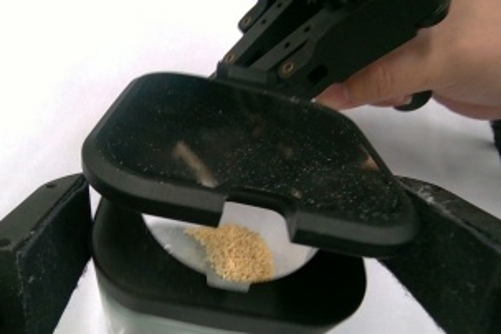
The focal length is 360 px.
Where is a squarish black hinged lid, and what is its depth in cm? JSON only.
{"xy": [197, 143], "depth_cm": 7.9}
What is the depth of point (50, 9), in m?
0.28
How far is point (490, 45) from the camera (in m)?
0.15
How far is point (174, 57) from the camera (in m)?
0.27
